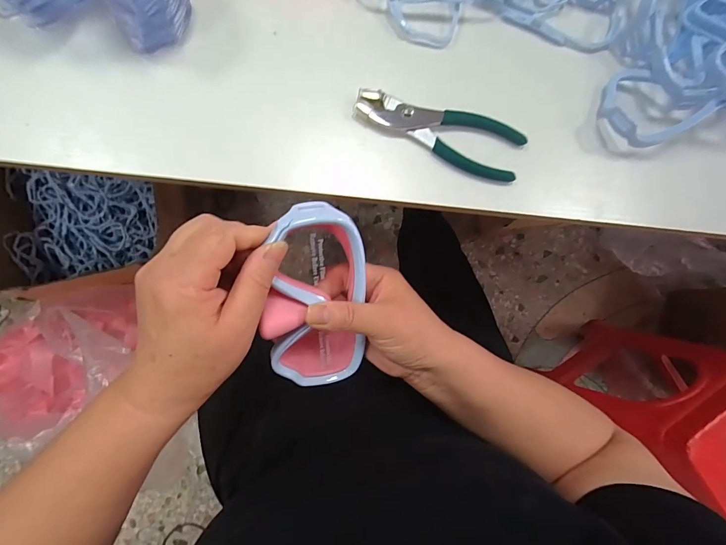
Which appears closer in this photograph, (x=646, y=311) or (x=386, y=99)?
(x=386, y=99)

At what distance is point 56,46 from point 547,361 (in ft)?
4.08

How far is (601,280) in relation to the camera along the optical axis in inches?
45.77

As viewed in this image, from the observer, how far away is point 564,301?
1.14 metres

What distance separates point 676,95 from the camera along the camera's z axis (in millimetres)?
319

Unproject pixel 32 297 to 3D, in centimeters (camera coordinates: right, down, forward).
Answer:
(-73.2, 5.5, 79.8)

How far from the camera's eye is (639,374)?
1145 mm

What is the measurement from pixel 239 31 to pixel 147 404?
1.008 ft

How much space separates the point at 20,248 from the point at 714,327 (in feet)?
6.05

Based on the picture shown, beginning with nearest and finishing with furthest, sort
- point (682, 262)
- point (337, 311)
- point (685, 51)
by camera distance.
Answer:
point (337, 311) < point (685, 51) < point (682, 262)

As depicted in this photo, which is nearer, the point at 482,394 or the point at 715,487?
the point at 482,394

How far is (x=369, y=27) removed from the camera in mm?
334

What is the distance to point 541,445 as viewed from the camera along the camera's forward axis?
0.30 meters

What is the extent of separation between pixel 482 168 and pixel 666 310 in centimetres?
131.7

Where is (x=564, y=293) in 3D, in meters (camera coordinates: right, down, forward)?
(0.643, 0.066, 1.152)

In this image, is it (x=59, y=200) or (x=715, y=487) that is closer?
(x=715, y=487)

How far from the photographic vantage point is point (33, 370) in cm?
80.3

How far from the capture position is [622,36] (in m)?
0.34

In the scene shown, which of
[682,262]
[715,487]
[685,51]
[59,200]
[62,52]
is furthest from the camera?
[682,262]

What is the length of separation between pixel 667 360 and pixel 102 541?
4.113ft

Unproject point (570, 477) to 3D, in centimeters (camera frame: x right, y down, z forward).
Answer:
(16.9, 16.7, 29.3)

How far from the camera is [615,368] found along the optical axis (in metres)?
1.13

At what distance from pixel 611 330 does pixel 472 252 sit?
50.5cm
